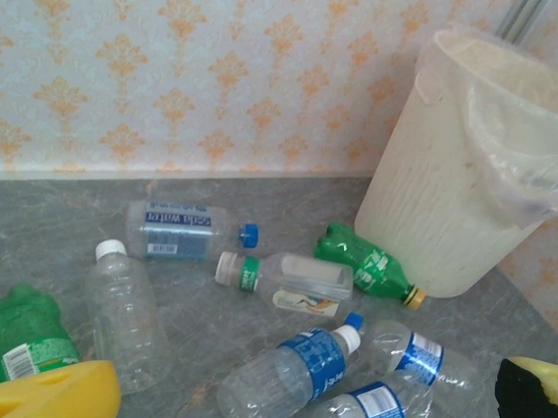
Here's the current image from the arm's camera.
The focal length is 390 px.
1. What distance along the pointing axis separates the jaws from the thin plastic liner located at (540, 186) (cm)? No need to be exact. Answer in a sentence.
It's 33 cm.
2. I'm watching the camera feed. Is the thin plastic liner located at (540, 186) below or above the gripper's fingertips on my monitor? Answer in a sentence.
The thin plastic liner located at (540, 186) appears above the gripper's fingertips in the picture.
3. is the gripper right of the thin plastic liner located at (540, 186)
no
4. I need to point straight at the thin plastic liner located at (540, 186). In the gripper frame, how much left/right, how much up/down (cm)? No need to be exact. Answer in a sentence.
The gripper should go 25 cm right and 6 cm down.
